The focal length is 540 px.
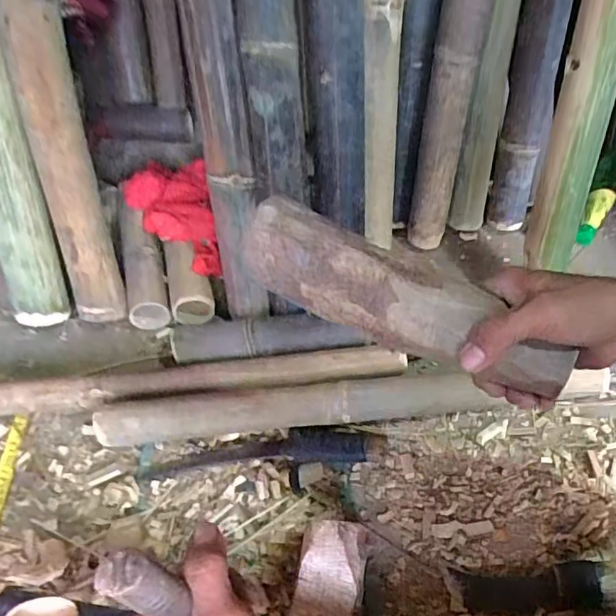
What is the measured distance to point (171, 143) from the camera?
3.722 feet

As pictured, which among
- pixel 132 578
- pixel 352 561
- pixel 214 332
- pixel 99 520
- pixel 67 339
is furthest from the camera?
pixel 67 339

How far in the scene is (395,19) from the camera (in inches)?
30.52

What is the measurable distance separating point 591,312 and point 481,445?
0.386m

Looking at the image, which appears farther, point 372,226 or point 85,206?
point 372,226

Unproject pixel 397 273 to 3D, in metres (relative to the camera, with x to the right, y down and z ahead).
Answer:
(0.064, -0.020, 0.383)

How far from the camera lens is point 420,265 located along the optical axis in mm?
388

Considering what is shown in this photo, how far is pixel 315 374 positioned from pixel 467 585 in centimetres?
32.8

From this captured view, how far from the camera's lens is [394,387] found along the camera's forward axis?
681mm

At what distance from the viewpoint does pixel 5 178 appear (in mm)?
795

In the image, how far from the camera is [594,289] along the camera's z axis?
13.29 inches

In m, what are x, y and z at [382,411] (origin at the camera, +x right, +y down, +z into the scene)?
(0.097, 0.135, 0.686)

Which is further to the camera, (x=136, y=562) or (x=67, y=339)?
(x=67, y=339)

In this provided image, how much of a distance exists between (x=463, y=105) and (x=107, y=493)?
69.2cm

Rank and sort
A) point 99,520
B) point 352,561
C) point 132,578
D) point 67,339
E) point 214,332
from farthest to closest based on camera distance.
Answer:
1. point 67,339
2. point 214,332
3. point 99,520
4. point 352,561
5. point 132,578

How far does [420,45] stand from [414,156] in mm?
136

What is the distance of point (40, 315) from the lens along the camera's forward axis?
2.822 ft

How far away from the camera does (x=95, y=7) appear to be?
3.397ft

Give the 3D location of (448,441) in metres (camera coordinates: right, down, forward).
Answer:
(0.186, 0.177, 0.681)

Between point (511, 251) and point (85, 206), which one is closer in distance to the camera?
point (85, 206)

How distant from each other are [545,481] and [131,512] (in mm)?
508

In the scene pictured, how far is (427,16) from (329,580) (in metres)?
0.739

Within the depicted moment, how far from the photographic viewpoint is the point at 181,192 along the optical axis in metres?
0.935
